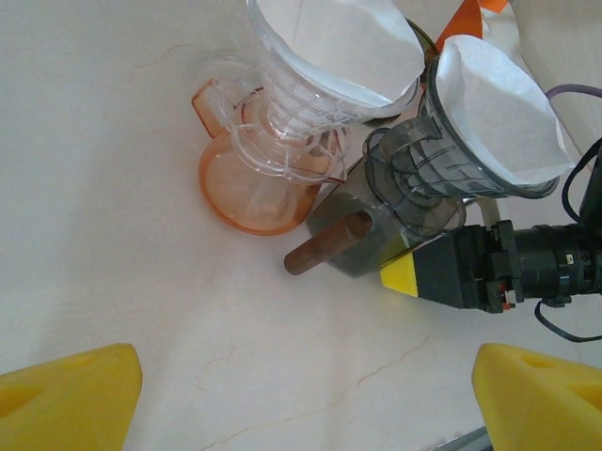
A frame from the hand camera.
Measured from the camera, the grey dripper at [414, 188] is 0.245 metres away.
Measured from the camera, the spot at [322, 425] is 0.269 metres away.
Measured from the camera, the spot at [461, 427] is 0.317 metres away.
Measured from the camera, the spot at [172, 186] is 0.301 metres away.
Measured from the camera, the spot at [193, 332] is 0.260 metres away.
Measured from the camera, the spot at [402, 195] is 0.252 metres away.
